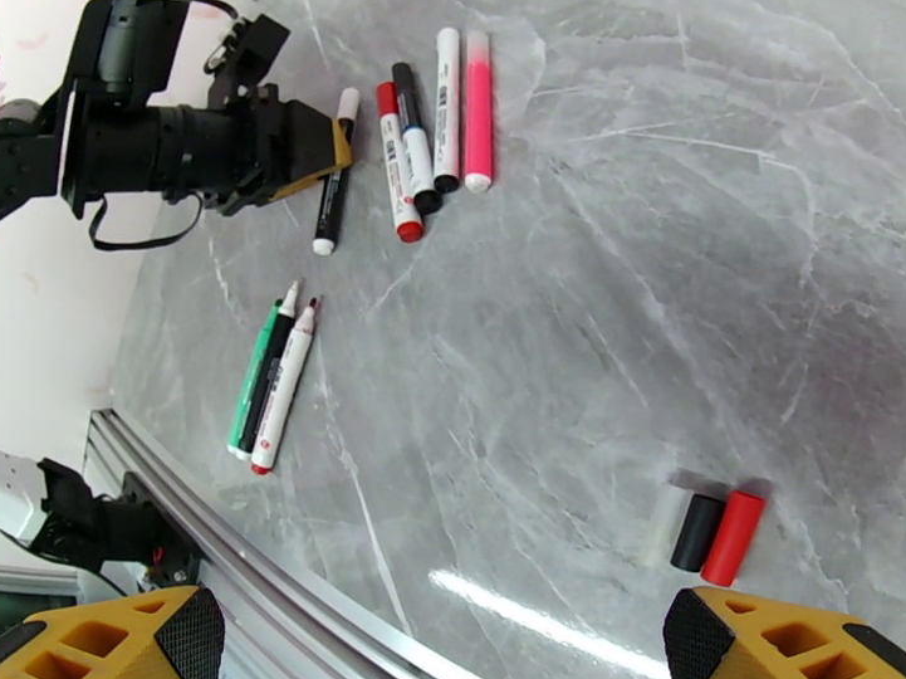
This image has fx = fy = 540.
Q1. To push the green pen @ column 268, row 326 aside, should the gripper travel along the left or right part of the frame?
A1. Left

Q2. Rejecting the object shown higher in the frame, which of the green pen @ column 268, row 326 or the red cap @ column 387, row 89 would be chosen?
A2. The green pen

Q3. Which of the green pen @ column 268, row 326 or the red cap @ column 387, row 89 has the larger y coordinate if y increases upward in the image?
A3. The red cap

